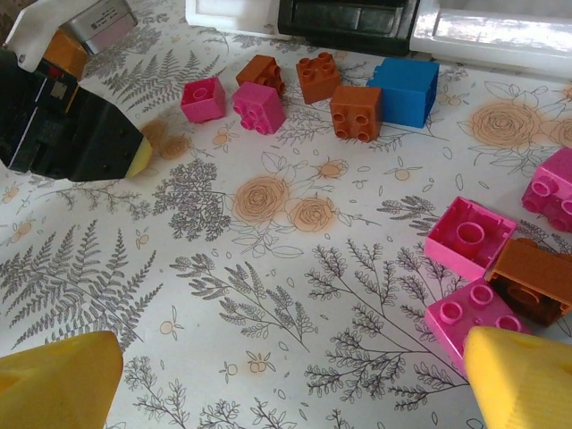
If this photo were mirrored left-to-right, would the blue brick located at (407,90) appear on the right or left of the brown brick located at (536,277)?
Right.
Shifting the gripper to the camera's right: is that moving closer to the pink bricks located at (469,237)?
Yes.
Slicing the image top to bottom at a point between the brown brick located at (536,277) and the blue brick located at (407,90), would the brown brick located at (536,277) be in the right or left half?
Right.
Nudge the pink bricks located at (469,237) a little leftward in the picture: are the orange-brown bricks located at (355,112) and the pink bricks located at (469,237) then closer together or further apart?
Closer together.
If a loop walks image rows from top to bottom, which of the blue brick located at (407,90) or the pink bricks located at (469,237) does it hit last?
The pink bricks.
